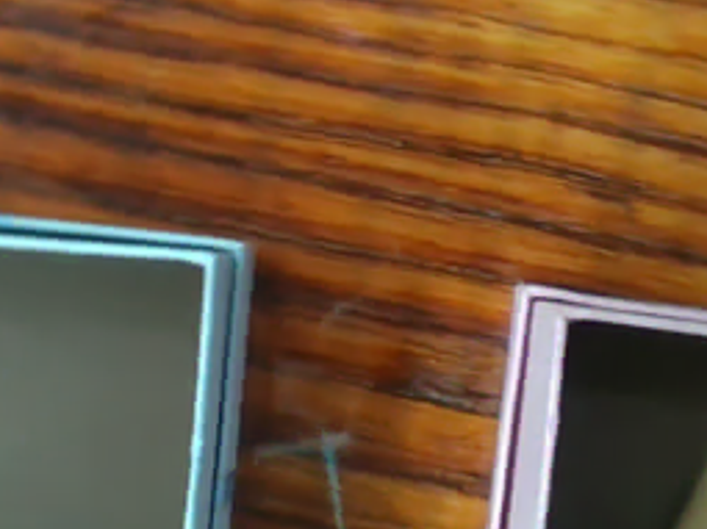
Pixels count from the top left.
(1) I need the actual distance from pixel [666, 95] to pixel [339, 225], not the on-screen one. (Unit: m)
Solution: Roughly 0.115 meters
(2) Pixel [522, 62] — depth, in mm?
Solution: Roughly 405 millimeters
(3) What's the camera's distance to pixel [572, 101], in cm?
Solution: Roughly 40.5 centimeters
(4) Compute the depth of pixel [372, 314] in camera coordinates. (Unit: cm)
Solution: Roughly 40.8 centimeters
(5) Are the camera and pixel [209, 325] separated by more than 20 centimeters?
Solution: Yes
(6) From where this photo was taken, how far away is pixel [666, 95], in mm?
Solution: Roughly 404 millimeters
